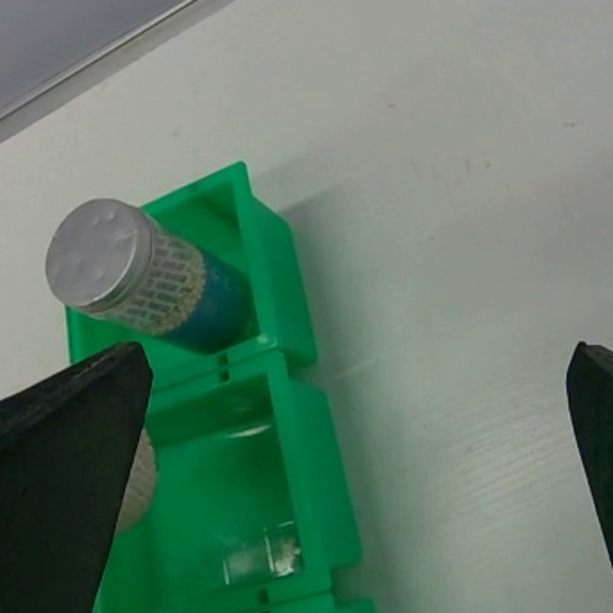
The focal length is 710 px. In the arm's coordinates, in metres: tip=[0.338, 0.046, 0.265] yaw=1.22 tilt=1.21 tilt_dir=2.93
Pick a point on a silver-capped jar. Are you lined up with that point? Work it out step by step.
Silver-capped jar: pixel (118, 268)
Where the gripper would land, going straight down: (540, 447)
Error right in the picture ≈ -0.169 m
Error up in the picture ≈ 0.078 m
Picture right, in the arm's axes = (cos(yaw), sin(yaw)) = (cos(1.22), sin(1.22)) = (0.344, 0.939)
Picture up, in the arm's axes = (-sin(yaw), cos(yaw)) = (-0.939, 0.344)
Move = error right × picture right + error up × picture up = -0.169 × (0.344, 0.939) + 0.078 × (-0.939, 0.344) = (-0.131, -0.132) m
New position = tip + move = (0.338, 0.046) + (-0.131, -0.132) = (0.207, -0.086) m
Length of the move = √((-0.131)² + (-0.132)²) = 0.186 m
Lined up (within 0.02 m)? 0.186 ≥ 0.02, so no
